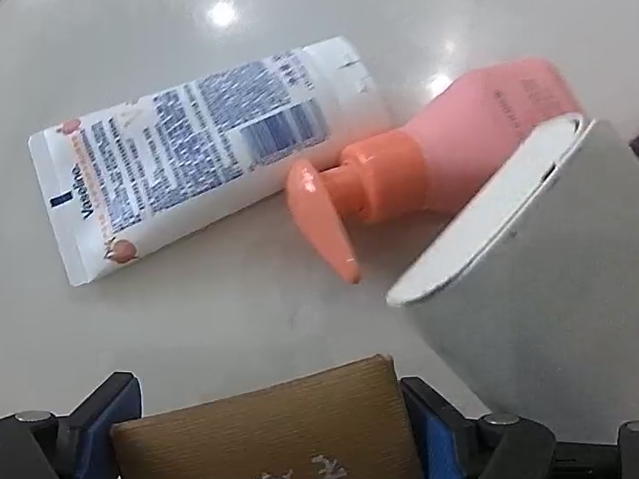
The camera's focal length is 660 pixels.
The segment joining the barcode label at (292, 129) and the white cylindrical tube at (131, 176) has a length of 5.3 centimeters.
